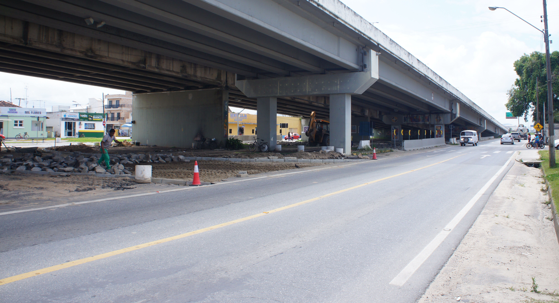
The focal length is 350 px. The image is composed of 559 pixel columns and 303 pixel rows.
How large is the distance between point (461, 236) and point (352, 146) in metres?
35.1

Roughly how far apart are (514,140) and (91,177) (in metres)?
68.9

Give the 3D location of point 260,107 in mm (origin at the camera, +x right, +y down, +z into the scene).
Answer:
(-1521, -3451, 27969)

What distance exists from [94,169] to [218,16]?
8.00m

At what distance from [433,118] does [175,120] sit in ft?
123

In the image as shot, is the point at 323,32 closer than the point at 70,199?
No

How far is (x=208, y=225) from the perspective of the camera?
238 inches

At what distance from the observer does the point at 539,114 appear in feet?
213

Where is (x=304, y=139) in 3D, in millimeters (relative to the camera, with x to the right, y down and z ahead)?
(4975, -2326, 69375)

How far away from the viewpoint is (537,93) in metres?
49.9

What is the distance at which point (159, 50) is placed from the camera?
19375 millimetres

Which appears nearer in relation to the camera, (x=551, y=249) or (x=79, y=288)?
(x=79, y=288)

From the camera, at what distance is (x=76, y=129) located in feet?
194

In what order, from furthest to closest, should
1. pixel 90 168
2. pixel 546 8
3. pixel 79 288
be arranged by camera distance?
1. pixel 546 8
2. pixel 90 168
3. pixel 79 288

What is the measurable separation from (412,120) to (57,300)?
183 ft

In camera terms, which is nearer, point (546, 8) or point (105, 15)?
point (105, 15)

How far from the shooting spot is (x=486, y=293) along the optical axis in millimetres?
3752

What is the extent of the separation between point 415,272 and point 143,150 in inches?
1077

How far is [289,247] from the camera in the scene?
498cm

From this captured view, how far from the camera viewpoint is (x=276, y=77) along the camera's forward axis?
87.9ft

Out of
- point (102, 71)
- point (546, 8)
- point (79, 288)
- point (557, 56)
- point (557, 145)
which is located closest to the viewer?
point (79, 288)

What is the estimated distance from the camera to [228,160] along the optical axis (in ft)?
62.6

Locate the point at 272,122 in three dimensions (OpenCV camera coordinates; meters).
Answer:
(-0.54, -2.30, 28.00)
